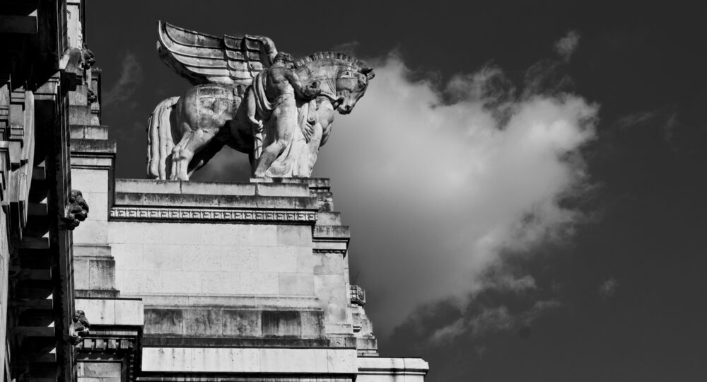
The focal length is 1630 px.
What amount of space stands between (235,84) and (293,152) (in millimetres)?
3102

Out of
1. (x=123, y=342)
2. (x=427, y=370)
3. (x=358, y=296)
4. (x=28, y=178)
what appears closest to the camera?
(x=28, y=178)

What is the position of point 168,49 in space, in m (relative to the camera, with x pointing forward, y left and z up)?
(44.59, 5.06, 3.88)

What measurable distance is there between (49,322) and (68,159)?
370 cm

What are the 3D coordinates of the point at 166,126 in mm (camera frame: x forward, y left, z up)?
(42562, 4883, 1671)

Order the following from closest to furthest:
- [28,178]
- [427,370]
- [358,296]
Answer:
[28,178] → [427,370] → [358,296]

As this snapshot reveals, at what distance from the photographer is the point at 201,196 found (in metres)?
38.3

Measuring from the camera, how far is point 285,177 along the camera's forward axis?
133ft

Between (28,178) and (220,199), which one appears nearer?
(28,178)

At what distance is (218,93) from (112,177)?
611cm

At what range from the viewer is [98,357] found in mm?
33062

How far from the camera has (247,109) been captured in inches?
1641

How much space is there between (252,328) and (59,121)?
13.8 meters

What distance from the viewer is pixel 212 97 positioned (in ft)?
139

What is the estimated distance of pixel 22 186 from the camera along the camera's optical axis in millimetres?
21172

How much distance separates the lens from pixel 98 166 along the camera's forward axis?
120 feet

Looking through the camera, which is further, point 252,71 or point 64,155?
point 252,71

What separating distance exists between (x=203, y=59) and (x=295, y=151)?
458cm

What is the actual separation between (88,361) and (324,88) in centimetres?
1334

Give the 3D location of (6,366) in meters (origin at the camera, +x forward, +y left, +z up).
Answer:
(25.45, 5.41, -2.73)

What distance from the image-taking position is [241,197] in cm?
3844

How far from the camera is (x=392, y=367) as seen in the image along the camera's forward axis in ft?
132

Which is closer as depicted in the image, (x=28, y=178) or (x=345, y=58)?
(x=28, y=178)
